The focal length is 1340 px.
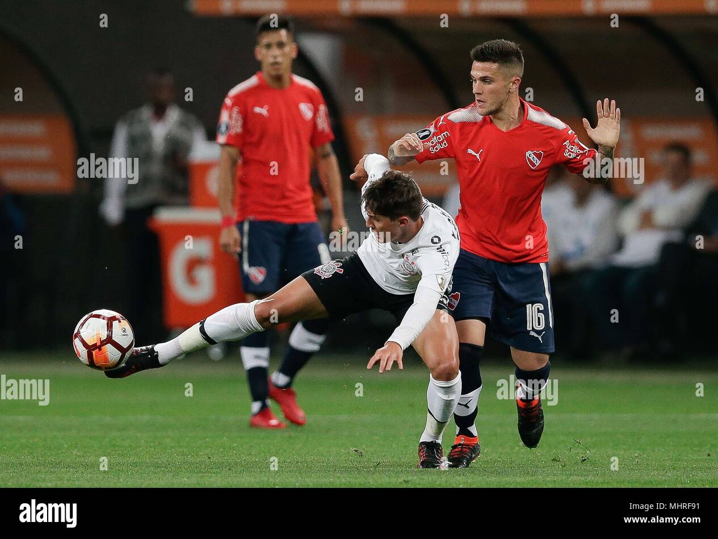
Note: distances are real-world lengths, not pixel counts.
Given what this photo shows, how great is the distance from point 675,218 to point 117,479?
789 cm

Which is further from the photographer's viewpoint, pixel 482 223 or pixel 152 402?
pixel 152 402

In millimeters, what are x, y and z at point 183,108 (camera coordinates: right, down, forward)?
(-2136, -1956, 16376)

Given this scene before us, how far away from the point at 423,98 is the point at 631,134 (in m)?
2.24

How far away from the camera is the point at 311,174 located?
12.4m

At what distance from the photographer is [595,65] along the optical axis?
14.0 meters

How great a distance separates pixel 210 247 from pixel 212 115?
4167 millimetres

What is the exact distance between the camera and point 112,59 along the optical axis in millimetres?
16689

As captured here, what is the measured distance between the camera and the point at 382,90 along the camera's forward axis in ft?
47.8

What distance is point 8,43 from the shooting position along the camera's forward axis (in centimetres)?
1608

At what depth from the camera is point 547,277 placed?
23.6 ft

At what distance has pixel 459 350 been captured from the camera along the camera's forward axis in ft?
22.5

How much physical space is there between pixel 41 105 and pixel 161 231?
12.2ft

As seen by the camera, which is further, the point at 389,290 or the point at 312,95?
the point at 312,95

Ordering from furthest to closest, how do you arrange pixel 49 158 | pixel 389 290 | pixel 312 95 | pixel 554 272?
1. pixel 49 158
2. pixel 554 272
3. pixel 312 95
4. pixel 389 290

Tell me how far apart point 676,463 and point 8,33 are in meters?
9.23

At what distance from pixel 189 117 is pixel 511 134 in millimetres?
6961

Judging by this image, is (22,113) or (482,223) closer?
(482,223)

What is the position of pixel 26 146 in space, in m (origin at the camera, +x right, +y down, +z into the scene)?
(-3.81, -1.40, 15.39)

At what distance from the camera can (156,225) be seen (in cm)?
1290

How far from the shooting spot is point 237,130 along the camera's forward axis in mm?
8516

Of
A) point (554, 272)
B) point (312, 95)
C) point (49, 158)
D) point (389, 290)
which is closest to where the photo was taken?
point (389, 290)

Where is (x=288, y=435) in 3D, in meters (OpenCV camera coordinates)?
(-0.41, 0.97, 7.91)
